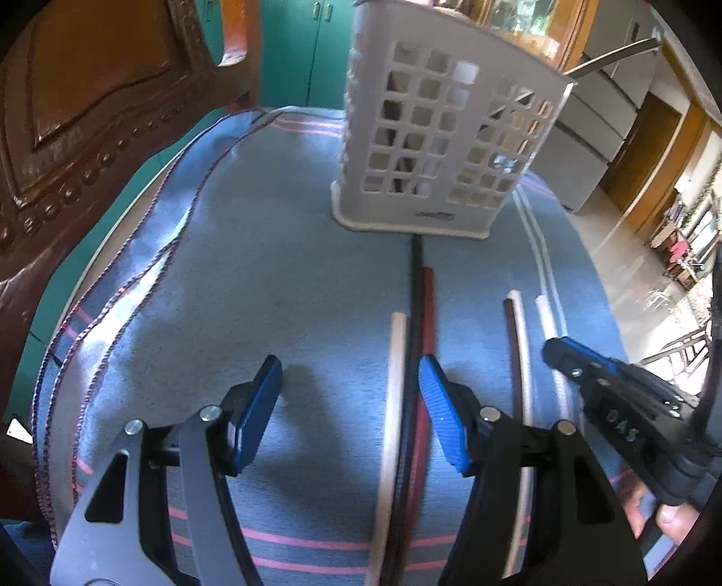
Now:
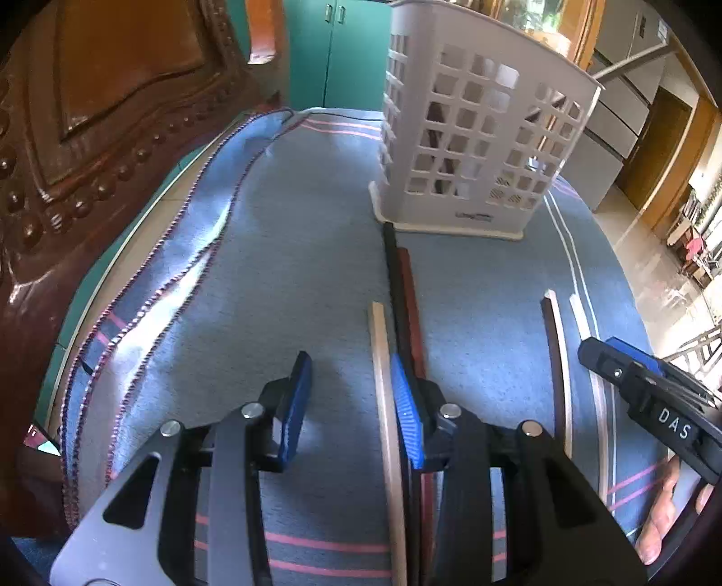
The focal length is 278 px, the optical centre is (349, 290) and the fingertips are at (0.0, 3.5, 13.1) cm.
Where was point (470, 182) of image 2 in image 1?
[429, 180]
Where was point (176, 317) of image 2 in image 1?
[135, 313]
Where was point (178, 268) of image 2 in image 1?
[142, 266]
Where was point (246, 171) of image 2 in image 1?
[210, 171]
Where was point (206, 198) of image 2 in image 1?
[172, 197]
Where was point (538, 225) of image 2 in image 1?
[505, 225]
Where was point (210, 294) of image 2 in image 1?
[168, 292]
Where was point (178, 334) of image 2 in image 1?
[136, 329]
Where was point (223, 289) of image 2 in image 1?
[180, 287]
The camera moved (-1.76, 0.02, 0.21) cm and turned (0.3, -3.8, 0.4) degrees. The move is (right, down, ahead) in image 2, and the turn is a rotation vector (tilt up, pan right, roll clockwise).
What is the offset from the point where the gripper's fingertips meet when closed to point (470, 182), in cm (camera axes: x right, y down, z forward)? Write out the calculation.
Same point in image 1: (429, 180)
Lens distortion: too large to triangulate
Estimated depth ≈ 16.4 cm
Right of the camera ≈ 8.1 cm
Down from the camera ≈ -7.3 cm
Offset = (right, down, depth) − fingertips = (8.1, -7.3, 16.4) − (0.0, 3.5, 13.1) = (8.1, -10.8, 3.3) cm
Between the fingers? no
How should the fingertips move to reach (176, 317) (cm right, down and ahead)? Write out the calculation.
Same point in image 1: (135, 313)
Lens distortion: too large to triangulate
Estimated depth ≈ 12.0 cm
Right of the camera ≈ -8.8 cm
Down from the camera ≈ 1.3 cm
Offset = (right, down, depth) − fingertips = (-8.8, 1.3, 12.0) − (0.0, 3.5, 13.1) = (-8.8, -2.2, -1.1) cm
Between the fingers? no
